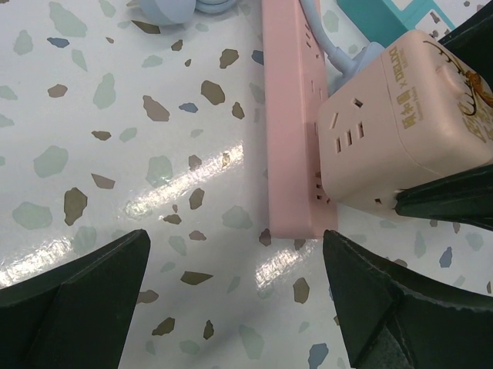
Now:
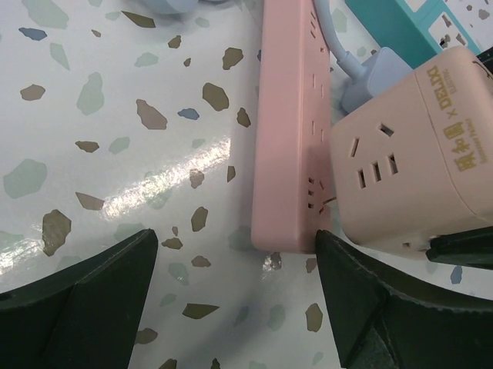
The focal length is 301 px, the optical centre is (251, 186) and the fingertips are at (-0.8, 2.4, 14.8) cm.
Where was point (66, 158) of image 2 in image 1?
[84, 145]
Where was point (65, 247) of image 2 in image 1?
[82, 218]
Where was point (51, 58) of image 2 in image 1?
[72, 61]
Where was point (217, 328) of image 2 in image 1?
[211, 294]
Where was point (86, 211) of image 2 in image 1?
[100, 189]
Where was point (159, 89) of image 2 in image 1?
[162, 86]
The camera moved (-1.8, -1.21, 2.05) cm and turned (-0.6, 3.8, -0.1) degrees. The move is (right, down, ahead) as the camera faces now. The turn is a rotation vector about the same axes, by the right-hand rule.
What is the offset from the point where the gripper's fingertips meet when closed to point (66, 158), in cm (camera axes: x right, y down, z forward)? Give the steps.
Match in image 1: (84, 145)
Lens distortion: small
With the camera's turn undone = (84, 145) rotated by (0.6, -3.8, 0.1) degrees = (57, 140)
Disparity in y = 140 - 158 = -18 px
Pixels from centre = 140 - 186 = -46 px
Depth = (focal length · move down - pixels from centre · move ahead) / disparity = (301 · (-1.21) - (-46) · 2.05) / (-18) = (-364.21 - (-94.3)) / (-18) = -269.91 / (-18) = 15.0 cm
Right of the camera = (x - centre x) · depth / focal length = (66 - 251) · 15.0 / 301 = -9.2 cm
Down from the camera = (y - centre y) · depth / focal length = (158 - 186) · 15.0 / 301 = -1.4 cm
From the fingertips = (right, down, depth) - fingertips = (-9.2, -1.4, 15.0) - (-0.8, 2.4, 14.8) = (-8.4, -3.8, 0.2) cm
If I closed now, would that point be between the fingertips? no
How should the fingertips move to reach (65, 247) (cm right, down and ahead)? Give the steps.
Match in image 1: (82, 218)
Lens distortion: small
With the camera's turn undone = (82, 218) rotated by (0.6, -3.8, 0.1) degrees = (55, 216)
Disparity in y = 216 - 247 = -31 px
Pixels from centre = 216 - 186 = 30 px
Depth = (focal length · move down - pixels from centre · move ahead) / disparity = (301 · (-1.21) - 30 · 2.05) / (-31) = (-364.21 - 61.5) / (-31) = -425.71 / (-31) = 13.7 cm
Right of the camera = (x - centre x) · depth / focal length = (65 - 251) · 13.7 / 301 = -8.5 cm
Down from the camera = (y - centre y) · depth / focal length = (247 - 186) · 13.7 / 301 = 2.8 cm
From the fingertips = (right, down, depth) - fingertips = (-8.5, 2.8, 13.7) - (-0.8, 2.4, 14.8) = (-7.7, 0.4, -1.1) cm
If I closed now, would that point be between the fingertips? no
